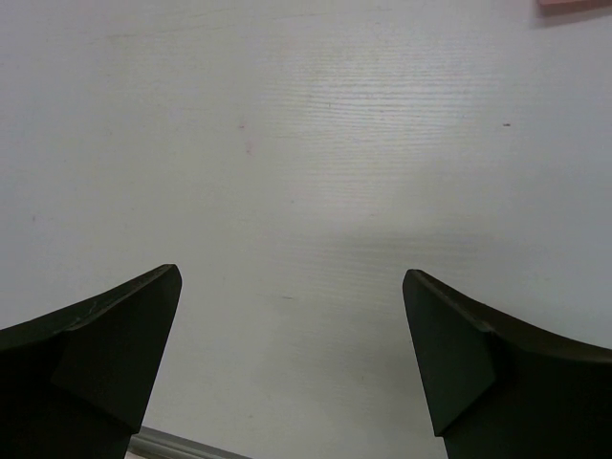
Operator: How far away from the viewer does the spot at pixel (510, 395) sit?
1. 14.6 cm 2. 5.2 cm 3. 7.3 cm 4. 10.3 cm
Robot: 3.
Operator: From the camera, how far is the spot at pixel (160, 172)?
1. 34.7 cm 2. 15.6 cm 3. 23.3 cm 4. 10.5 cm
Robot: 1.
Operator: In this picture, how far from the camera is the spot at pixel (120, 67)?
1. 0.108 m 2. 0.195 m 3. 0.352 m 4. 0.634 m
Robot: 3.
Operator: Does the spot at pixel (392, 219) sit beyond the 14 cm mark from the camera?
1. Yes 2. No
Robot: 1.
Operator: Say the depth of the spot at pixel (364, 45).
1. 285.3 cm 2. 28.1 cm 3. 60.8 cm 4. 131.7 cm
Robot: 2.
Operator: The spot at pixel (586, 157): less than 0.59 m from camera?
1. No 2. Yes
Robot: 2.
